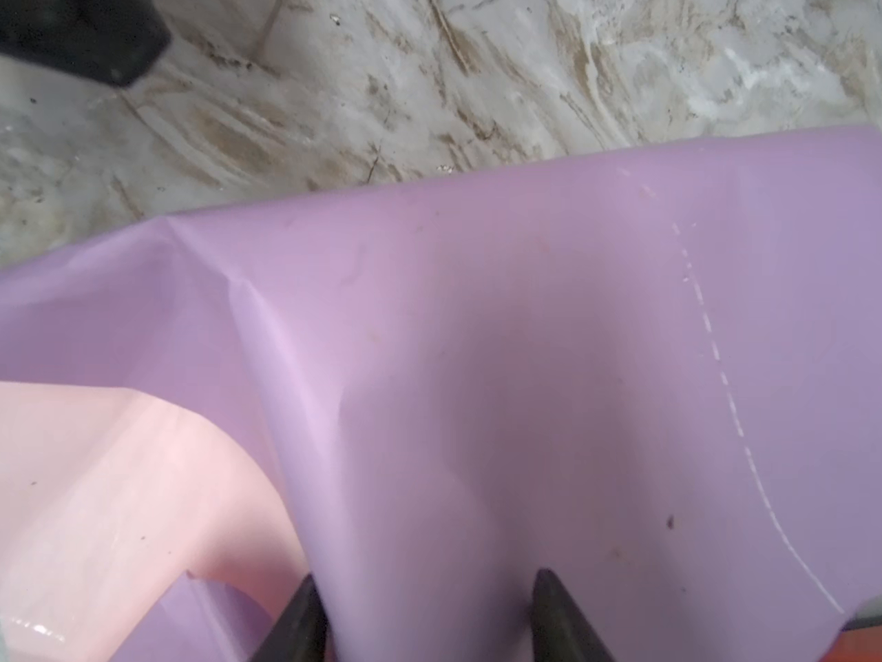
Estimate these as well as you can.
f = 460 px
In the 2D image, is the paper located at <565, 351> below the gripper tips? No.
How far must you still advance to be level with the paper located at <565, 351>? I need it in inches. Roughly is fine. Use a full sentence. The along-axis distance from the fingertips to the paper located at <565, 351> works out to 1 in.
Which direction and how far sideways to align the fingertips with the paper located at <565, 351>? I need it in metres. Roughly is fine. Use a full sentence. The lateral move that lines the hand up with the paper located at <565, 351> is 0.03 m right.
